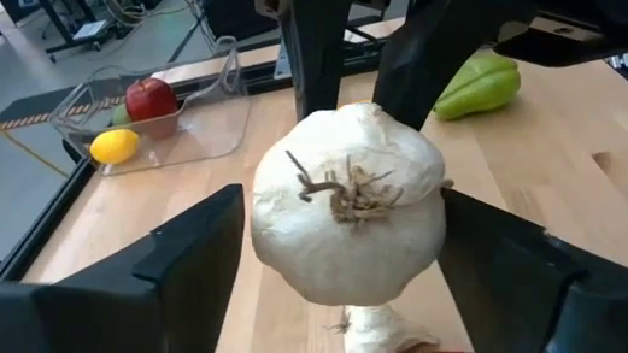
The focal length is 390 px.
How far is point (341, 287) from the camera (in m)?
0.084
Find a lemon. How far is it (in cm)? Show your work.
Location: (113, 146)
Opposite edges: (91, 146), (136, 146)
Size in the image = 136 - 91 = 45 px
Physical size: about 6.5 cm
Distance from the camera = focal length * physical size / size in the image = 390 * 6.5 / 45 = 56.3 cm
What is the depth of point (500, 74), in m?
0.448
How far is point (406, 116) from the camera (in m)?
0.125
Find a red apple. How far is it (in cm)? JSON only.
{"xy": [151, 99], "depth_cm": 57.3}
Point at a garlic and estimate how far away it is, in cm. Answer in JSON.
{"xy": [350, 207], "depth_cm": 7.9}
